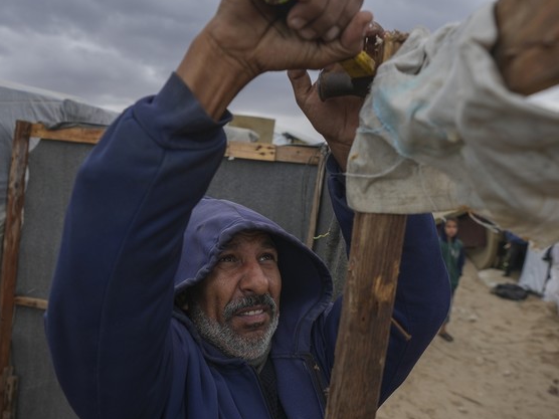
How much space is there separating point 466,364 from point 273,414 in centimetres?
714

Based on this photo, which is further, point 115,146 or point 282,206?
point 282,206

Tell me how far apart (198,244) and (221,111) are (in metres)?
0.90

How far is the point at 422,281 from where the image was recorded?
158cm

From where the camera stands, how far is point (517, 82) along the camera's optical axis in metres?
0.72

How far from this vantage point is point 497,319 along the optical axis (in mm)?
10306

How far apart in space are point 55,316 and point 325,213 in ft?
9.06

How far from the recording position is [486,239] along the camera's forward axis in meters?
15.2

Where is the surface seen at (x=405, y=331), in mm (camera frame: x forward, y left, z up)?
(1653, -443, -430)

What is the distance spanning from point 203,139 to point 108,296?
0.45 m

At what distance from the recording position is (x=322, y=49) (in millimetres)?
1047

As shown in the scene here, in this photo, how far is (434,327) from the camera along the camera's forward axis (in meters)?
1.68

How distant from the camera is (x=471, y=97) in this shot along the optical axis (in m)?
0.74

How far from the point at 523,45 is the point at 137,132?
755mm

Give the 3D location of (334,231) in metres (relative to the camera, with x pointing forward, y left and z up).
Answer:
(3.59, -0.42, -0.17)

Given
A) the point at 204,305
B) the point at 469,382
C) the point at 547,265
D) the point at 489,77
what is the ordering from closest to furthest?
the point at 489,77
the point at 204,305
the point at 469,382
the point at 547,265

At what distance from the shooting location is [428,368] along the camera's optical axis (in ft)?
24.6

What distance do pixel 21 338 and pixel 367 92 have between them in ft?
13.9

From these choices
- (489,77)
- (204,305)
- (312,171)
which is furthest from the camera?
(312,171)

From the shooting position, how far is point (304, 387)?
177cm

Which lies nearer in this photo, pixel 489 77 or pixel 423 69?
pixel 489 77

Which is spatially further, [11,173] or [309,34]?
[11,173]

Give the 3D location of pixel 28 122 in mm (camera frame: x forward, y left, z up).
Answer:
(3983, 2343, 819)
